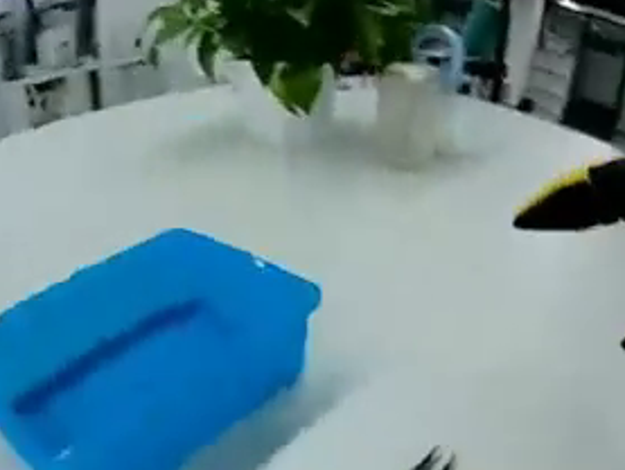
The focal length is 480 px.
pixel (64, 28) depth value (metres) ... 2.82
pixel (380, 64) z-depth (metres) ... 0.66
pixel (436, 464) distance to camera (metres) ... 0.21
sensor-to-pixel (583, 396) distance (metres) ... 0.27
